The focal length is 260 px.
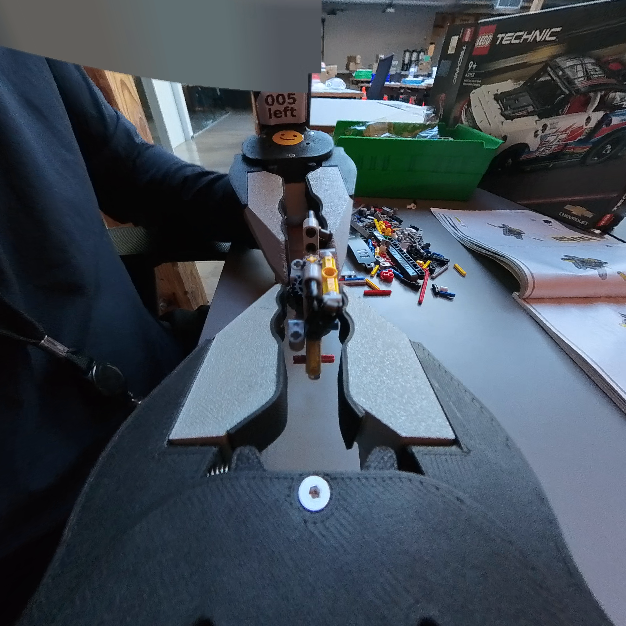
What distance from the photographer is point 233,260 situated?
0.343 metres

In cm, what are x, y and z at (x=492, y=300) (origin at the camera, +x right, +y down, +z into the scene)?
(20.0, -1.4, 29.2)

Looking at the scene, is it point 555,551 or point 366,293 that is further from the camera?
point 366,293

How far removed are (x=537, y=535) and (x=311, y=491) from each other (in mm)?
42

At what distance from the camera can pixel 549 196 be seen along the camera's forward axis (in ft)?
1.532

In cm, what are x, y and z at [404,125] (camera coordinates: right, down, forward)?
(20.8, -42.5, 59.6)

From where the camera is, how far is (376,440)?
67mm

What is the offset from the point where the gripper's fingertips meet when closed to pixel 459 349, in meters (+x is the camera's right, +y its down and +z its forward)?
(0.133, 0.047, 0.086)

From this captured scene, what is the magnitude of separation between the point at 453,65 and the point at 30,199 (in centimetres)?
77.9

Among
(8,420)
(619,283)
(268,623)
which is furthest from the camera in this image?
(619,283)

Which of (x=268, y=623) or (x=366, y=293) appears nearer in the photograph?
(x=268, y=623)

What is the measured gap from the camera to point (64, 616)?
37mm

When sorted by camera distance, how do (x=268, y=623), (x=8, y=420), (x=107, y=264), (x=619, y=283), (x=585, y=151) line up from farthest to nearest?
(x=585, y=151) > (x=619, y=283) > (x=107, y=264) > (x=8, y=420) > (x=268, y=623)

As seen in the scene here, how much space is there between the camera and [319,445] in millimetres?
175

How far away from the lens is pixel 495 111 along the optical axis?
0.521 meters

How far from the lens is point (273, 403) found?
2.81 inches

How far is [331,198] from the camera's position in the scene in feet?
0.577

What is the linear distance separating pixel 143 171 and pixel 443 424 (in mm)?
411

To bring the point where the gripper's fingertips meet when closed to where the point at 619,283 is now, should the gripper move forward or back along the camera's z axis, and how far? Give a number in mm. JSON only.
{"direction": "forward", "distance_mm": 126}

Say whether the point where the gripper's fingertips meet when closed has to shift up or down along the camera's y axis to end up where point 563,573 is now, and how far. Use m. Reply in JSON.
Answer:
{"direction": "down", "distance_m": 0.057}

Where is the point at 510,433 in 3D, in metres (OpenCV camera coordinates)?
(0.138, 0.084, 0.183)

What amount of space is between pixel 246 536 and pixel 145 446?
3.3 cm

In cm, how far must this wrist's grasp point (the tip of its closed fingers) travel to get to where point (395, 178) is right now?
44.4

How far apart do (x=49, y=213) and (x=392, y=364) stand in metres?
0.242

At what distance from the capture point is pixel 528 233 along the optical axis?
0.411 m

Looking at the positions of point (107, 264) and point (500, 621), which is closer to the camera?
point (500, 621)

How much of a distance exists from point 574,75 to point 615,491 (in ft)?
1.898
